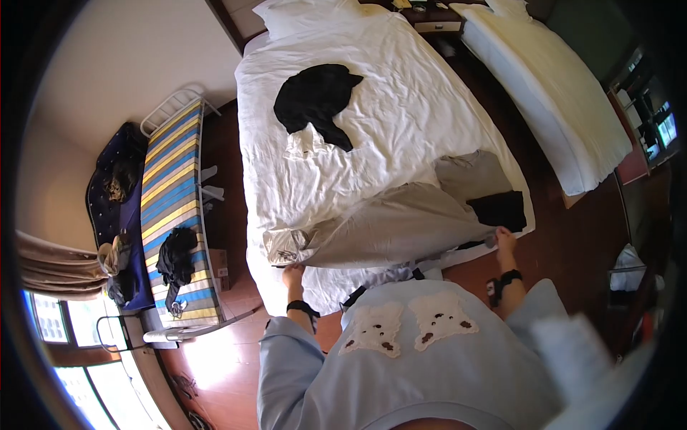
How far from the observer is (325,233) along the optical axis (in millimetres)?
740

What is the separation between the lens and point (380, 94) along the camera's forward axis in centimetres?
94.4

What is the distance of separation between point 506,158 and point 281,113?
104.7 centimetres

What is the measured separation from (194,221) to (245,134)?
634 millimetres

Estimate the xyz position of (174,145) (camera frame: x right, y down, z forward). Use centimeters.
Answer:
(-134.9, -50.6, 122.6)

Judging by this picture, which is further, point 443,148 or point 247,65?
point 247,65

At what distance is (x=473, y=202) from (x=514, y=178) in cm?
47.0

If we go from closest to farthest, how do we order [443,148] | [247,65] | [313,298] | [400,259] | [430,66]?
1. [400,259]
2. [313,298]
3. [443,148]
4. [430,66]
5. [247,65]

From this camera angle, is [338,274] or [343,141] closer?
[338,274]

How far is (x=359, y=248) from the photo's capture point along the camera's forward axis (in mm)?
628

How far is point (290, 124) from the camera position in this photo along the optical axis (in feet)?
3.076

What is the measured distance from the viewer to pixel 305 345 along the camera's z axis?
30.9 cm

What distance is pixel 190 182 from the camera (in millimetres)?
1176

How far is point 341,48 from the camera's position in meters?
1.039

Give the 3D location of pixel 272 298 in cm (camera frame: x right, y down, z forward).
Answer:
(-31.6, 35.6, 80.3)

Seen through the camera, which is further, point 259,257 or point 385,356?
point 259,257

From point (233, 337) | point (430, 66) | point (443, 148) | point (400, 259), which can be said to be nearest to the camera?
point (400, 259)

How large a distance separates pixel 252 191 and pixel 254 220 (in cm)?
13.2

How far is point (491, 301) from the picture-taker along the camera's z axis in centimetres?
41.0

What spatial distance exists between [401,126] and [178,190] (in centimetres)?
145.5

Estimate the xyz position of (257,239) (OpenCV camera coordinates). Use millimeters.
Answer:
(-382, 116, 840)

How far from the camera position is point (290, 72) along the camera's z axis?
1.016 m

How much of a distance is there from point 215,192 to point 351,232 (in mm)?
1300
